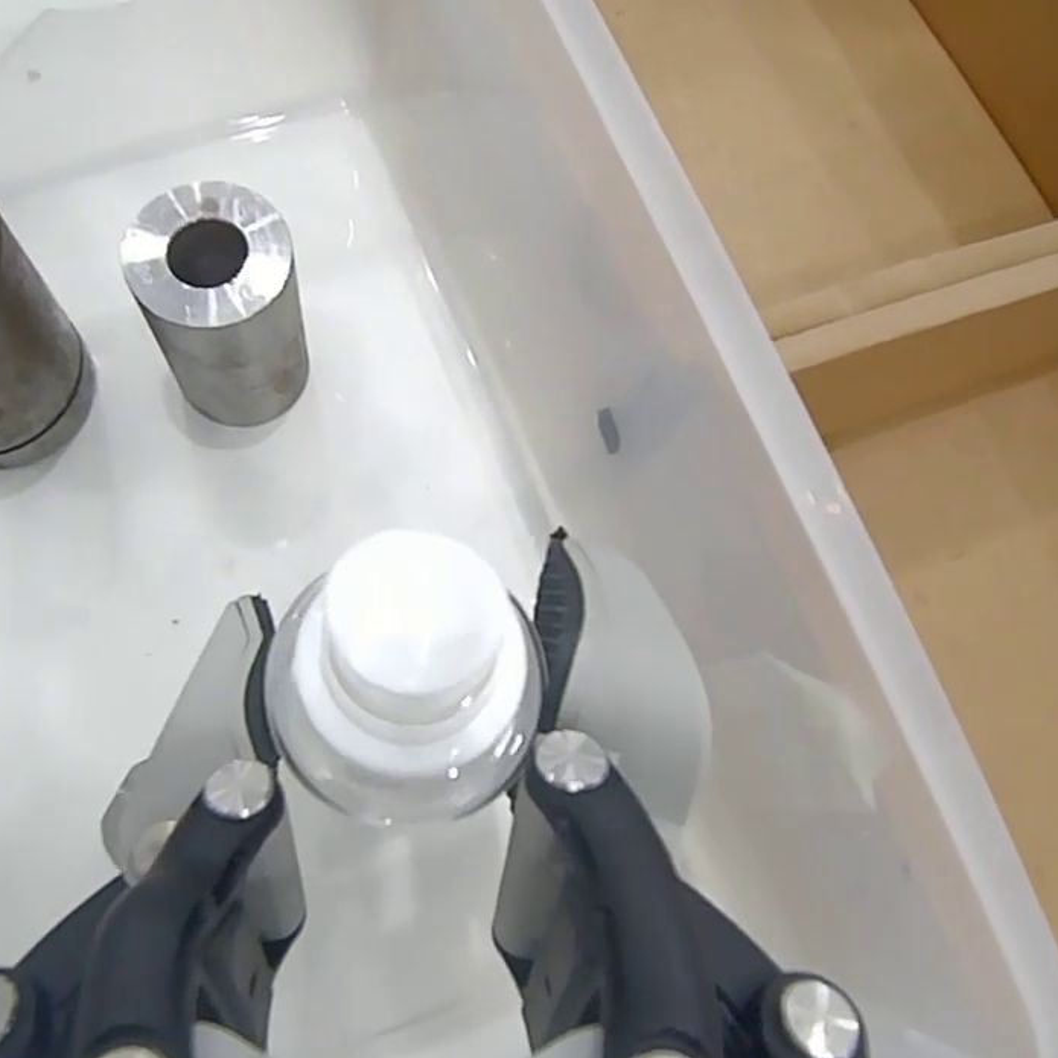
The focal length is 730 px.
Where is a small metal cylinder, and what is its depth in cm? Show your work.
Position in the image: (209, 256)
Edge pixels: (173, 189), (285, 409)
Size in the image = √((285 − 173)² + (409 − 189)²) = 247 px
Real size ≈ 5.9 cm
Distance = focal length × real size ÷ size in the image = 730 × 5.9 ÷ 247 = 17.4 cm
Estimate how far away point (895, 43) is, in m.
0.249
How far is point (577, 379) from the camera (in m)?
0.165
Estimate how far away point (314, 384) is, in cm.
21.4
